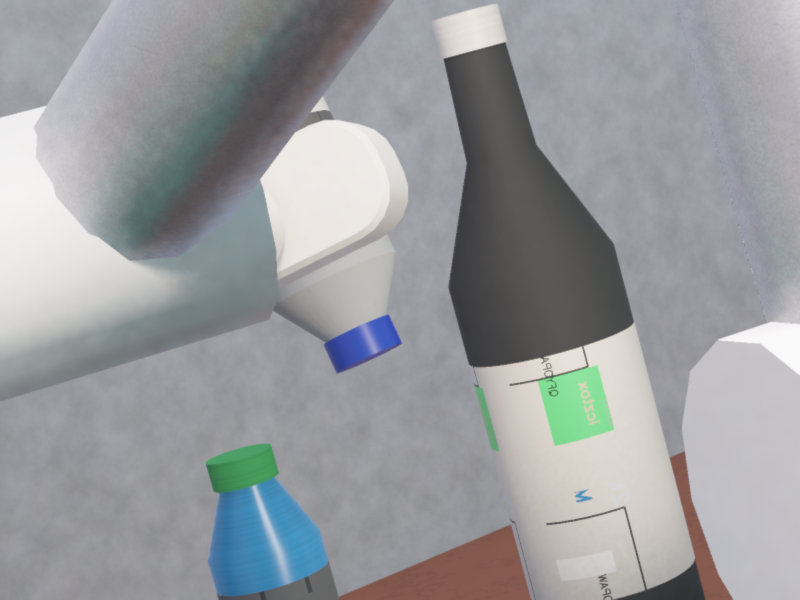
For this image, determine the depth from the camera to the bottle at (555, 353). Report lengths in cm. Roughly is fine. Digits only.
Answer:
87
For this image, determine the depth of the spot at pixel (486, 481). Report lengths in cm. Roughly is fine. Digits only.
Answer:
396
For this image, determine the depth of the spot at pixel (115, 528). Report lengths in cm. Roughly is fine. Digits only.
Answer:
355
